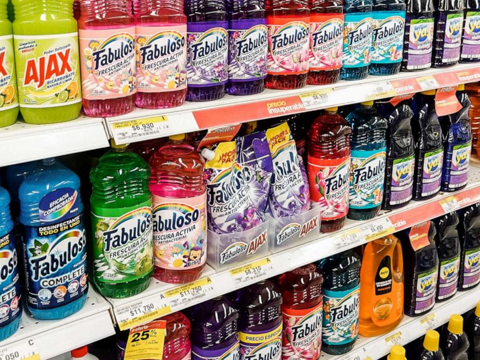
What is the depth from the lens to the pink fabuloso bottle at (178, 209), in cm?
144.7
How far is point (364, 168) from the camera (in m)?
1.80
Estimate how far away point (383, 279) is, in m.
1.91
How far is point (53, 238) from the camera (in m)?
1.26
